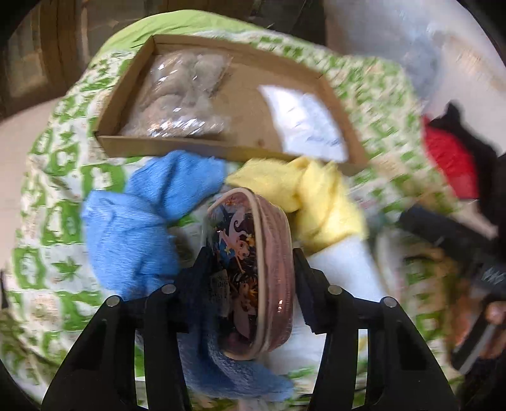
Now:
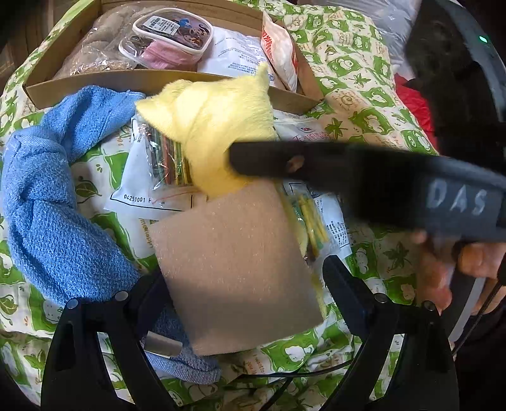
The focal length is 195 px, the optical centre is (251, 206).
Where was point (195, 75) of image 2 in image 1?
[277, 154]
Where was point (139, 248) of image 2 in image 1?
hidden
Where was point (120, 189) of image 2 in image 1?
hidden
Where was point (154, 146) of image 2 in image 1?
hidden
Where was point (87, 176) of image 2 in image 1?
[182, 241]
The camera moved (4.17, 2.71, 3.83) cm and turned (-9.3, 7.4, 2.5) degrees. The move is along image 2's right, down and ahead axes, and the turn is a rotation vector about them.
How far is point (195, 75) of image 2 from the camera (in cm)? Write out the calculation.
Same point in image 1: (277, 154)
Lens distortion: too large to triangulate
Depth ≈ 12.1 cm
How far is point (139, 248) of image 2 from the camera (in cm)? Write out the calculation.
Same point in image 1: hidden, so can't triangulate
Depth ≈ 10.4 cm
